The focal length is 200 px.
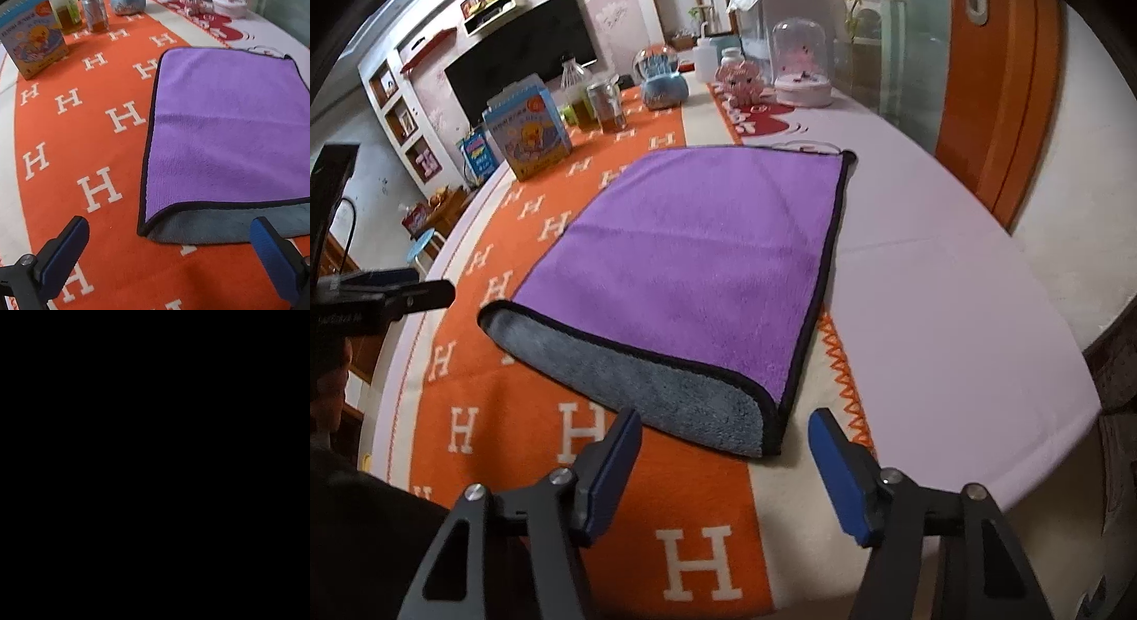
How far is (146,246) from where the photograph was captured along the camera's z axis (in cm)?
19.4

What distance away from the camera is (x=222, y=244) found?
0.614ft

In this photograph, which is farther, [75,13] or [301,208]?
[75,13]

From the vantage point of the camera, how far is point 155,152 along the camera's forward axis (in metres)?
0.239

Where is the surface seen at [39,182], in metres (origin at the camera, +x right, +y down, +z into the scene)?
(-0.162, 0.036, 0.242)

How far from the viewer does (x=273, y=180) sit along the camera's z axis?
0.678 feet

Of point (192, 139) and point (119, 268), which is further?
point (192, 139)

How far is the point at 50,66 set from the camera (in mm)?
374

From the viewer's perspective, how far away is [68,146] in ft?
0.865

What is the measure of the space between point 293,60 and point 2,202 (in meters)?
0.604

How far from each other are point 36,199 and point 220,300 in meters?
0.255

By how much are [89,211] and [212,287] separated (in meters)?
0.160

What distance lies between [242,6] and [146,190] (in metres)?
0.546

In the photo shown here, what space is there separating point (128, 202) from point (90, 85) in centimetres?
21.9

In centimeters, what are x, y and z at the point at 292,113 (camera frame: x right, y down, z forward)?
(21.5, -6.8, 25.4)

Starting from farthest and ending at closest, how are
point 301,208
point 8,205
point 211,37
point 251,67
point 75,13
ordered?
point 75,13, point 211,37, point 251,67, point 8,205, point 301,208

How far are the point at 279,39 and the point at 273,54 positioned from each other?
0.357 feet

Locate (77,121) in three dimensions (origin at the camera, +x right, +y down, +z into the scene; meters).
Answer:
(-0.118, -0.051, 0.284)

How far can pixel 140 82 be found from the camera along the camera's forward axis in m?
0.309

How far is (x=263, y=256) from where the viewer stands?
8.6 cm

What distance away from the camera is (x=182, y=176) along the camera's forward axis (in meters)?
0.220

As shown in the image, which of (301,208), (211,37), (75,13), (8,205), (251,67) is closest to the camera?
(301,208)

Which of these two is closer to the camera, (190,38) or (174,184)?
(174,184)
